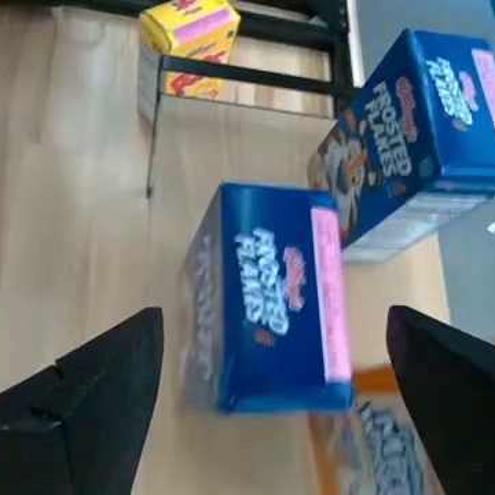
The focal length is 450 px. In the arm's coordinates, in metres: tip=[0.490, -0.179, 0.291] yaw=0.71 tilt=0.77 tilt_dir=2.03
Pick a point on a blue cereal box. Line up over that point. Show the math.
Blue cereal box: at (263, 297)
Going straight down, the gripper lands at: (258, 339)
Offset right in the image ~ 0.001 m
Offset up in the image ~ 0.012 m
Image right, in the arm's axes = (cos(yaw), sin(yaw)) = (cos(0.71), sin(0.71)) = (0.758, 0.652)
Image up, in the arm's axes = (-sin(yaw), cos(yaw)) = (-0.652, 0.758)
Move = offset right * image right + offset up * image up = 0.001 * (0.758, 0.652) + 0.012 * (-0.652, 0.758) = (-0.007, 0.010) m
Target = tip + move = (0.490, -0.179) + (-0.007, 0.010) = (0.483, -0.169) m
Length of the move = sqrt((-0.007)**2 + 0.010**2) = 0.012 m
Lined up before moving (within 0.02 m)? 0.012 < 0.02, so yes
